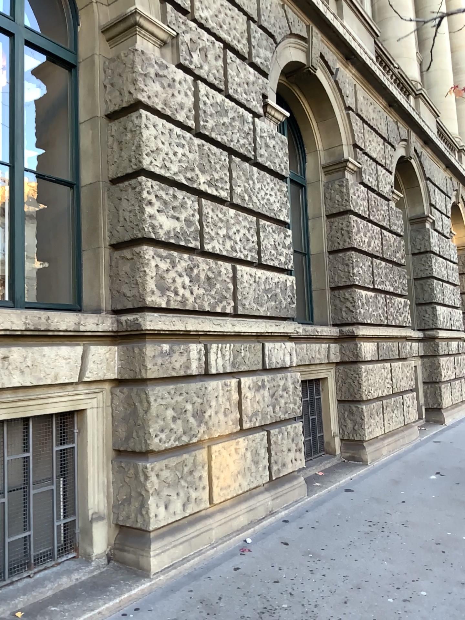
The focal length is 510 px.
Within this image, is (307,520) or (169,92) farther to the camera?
(307,520)

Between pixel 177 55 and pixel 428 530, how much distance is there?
4.43 meters

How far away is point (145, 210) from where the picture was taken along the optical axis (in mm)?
3807

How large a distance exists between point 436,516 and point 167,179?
12.2 feet

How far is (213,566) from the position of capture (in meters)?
3.66

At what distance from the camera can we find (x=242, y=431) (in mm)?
4488

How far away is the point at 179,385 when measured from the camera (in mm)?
3928

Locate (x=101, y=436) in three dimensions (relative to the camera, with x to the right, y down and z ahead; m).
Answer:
(-0.92, 0.94, 3.64)

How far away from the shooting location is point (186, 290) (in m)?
4.07

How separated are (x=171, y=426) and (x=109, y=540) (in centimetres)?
90

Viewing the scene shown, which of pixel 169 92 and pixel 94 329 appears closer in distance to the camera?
pixel 94 329

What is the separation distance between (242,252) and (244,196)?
0.55 m

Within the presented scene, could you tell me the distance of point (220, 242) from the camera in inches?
176

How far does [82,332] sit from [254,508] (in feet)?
7.27

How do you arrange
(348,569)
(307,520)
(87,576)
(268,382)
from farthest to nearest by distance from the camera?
(268,382), (307,520), (348,569), (87,576)

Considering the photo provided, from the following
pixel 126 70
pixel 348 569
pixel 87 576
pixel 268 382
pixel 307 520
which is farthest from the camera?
pixel 268 382

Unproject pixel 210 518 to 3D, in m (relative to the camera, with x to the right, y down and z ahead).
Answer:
(-0.16, 1.68, 4.02)

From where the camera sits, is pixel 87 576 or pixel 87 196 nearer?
pixel 87 576

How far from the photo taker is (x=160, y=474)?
366cm

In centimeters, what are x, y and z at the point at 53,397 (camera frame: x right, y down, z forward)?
(-117, 62, 337)

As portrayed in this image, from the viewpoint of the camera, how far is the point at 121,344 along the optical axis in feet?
12.1

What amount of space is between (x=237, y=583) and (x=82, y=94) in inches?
149

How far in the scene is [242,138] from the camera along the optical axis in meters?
4.91
